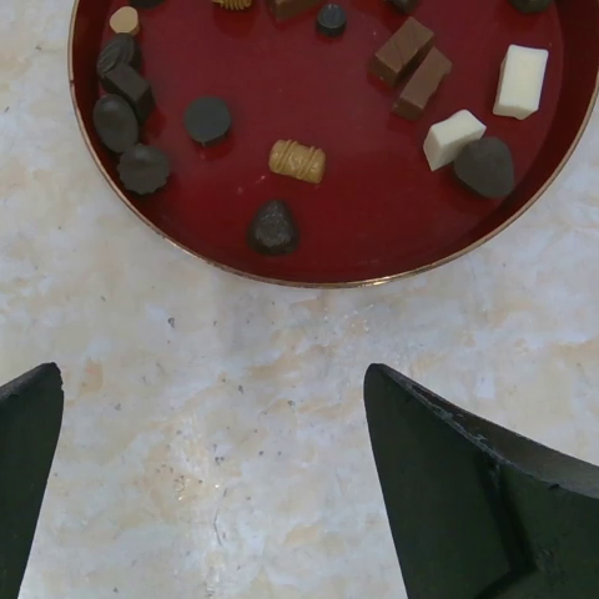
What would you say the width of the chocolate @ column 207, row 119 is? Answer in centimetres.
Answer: Best guess: 2.8 cm.
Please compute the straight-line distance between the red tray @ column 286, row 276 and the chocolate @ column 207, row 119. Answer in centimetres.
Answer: About 10.4 cm.
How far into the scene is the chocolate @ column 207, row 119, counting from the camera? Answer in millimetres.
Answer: Approximately 316 mm.
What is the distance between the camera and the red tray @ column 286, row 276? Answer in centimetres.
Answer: 29.9 cm or so.
